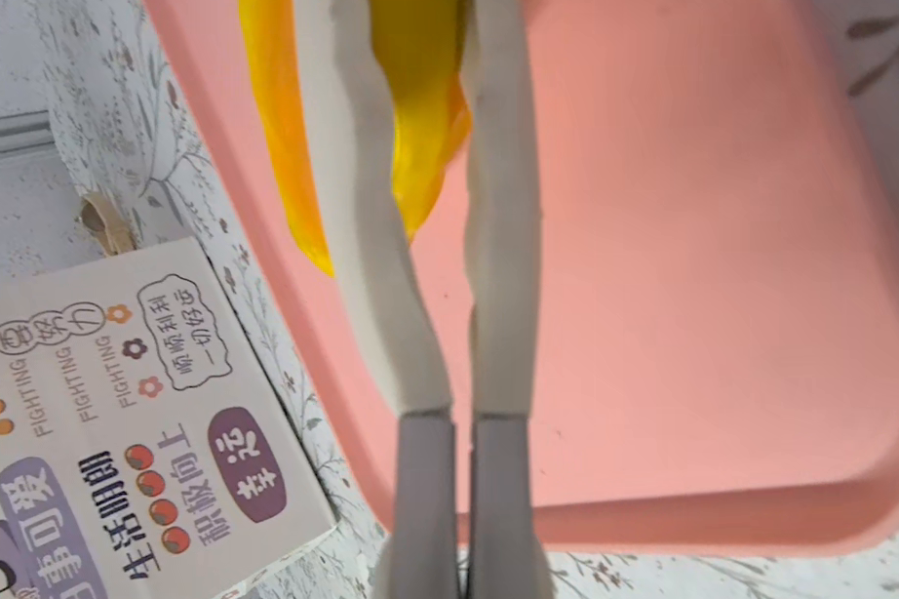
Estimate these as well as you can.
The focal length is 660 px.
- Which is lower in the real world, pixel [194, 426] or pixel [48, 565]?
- Pixel [194, 426]
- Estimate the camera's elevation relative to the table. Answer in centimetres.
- 12.8 cm
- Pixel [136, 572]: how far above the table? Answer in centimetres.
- 11.5 cm
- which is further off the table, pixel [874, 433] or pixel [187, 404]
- Pixel [187, 404]
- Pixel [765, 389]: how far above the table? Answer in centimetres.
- 0.0 cm
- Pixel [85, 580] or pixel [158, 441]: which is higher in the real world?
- Pixel [85, 580]
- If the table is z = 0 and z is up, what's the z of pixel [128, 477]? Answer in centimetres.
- 9.9 cm
